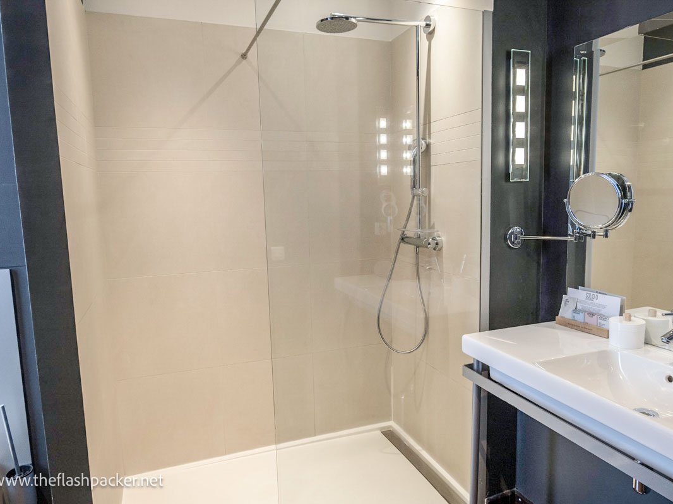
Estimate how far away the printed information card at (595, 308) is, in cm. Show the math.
Endpoints: (562, 300), (622, 314)
Physical size ≈ 22.2 cm
Size in pixels = √((622 - 562)² + (314 - 300)²) = 62 px
Focal length ≈ 450 px
Distance = focal length × physical size / size in pixels = 450 × 22.2 / 62 = 161.1 cm
